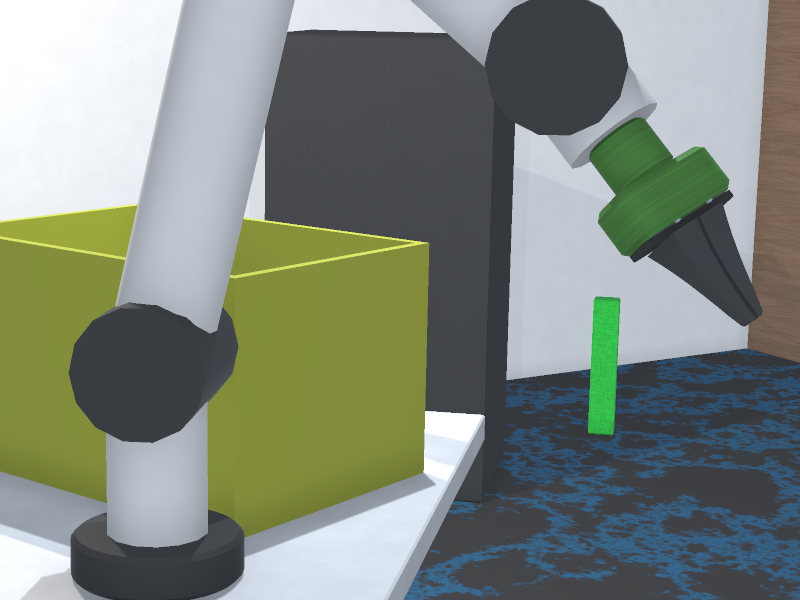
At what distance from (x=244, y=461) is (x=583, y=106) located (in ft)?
1.36

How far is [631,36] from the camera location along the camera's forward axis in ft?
15.96

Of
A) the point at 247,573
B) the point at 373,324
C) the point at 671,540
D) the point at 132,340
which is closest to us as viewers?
the point at 132,340

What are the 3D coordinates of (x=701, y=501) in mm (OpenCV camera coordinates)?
(685, 458, 3723)

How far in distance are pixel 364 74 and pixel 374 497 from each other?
217.8 cm

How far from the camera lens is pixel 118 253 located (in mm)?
1707

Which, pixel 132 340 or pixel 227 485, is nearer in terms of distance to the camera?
pixel 132 340

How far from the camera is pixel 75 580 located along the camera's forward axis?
123.9cm

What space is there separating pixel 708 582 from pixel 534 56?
2.23 m

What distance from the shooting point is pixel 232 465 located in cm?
133.8

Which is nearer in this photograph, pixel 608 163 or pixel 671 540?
pixel 608 163

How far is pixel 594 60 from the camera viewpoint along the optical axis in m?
1.16

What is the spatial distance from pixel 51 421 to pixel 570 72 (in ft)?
1.96

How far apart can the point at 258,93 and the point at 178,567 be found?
1.154 feet

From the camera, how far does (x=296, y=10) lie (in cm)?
426.1

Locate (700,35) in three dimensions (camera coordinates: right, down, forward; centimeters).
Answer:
(91.9, -80.9, 500.8)

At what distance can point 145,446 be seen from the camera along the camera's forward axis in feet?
3.98

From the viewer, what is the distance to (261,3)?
3.772 feet

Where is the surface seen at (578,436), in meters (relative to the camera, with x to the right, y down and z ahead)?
(0.462, 0.354, 4.243)

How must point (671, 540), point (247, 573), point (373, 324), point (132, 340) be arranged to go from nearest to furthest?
point (132, 340) < point (247, 573) < point (373, 324) < point (671, 540)

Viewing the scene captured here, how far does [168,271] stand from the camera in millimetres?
1186

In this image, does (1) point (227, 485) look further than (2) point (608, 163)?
Yes

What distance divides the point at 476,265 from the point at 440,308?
4.97 inches
